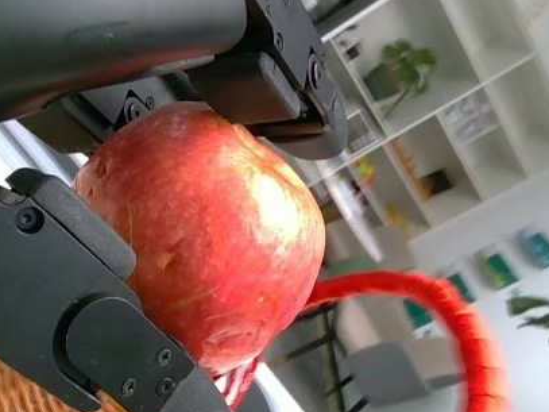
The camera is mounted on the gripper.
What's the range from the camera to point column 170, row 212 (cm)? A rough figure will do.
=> 12 cm
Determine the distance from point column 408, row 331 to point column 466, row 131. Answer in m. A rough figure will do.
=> 1.54 m
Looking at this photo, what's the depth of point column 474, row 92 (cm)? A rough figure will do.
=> 357 cm
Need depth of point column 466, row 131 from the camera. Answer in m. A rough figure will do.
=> 3.71 m
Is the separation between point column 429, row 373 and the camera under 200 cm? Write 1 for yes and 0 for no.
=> 0
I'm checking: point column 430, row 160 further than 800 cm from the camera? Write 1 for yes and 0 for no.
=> 0
